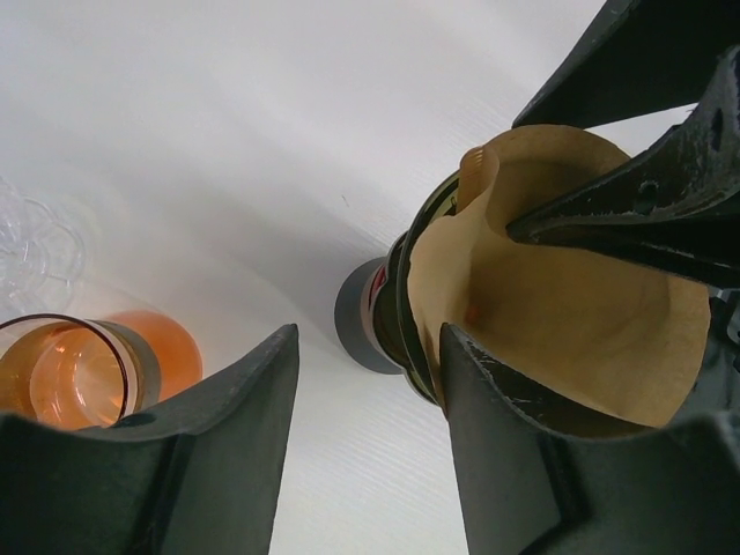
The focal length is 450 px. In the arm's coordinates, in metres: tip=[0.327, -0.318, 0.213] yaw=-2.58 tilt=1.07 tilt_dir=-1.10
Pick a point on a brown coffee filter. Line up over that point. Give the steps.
Brown coffee filter: at (607, 330)
Going straight down, the gripper lands at: (330, 351)
Error right in the image ~ 0.091 m
Error up in the image ~ 0.003 m
Image right, in the arm's axes = (cos(yaw), sin(yaw)) = (cos(-2.58), sin(-2.58)) = (-0.846, -0.533)
Image up, in the arm's axes = (-sin(yaw), cos(yaw)) = (0.533, -0.846)
Move = error right * image right + error up * image up = 0.091 * (-0.846, -0.533) + 0.003 * (0.533, -0.846) = (-0.075, -0.051) m
New position = tip + move = (0.327, -0.318) + (-0.075, -0.051) = (0.252, -0.369) m
Length of the move = sqrt((-0.075)**2 + (-0.051)**2) = 0.091 m
Lined up before moving (within 0.02 m)? 0.091 >= 0.02, so no
